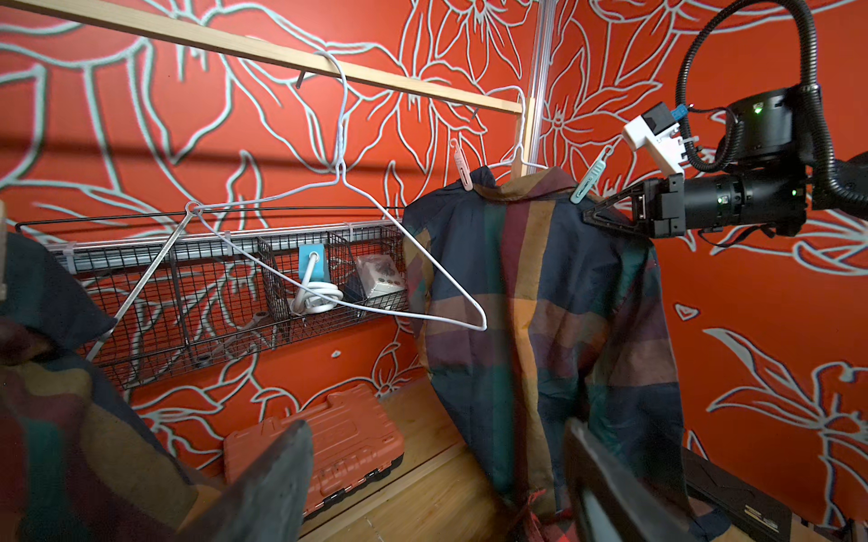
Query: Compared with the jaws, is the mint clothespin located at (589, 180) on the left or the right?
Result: right
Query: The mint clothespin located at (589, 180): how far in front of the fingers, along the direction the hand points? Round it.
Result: 14 inches
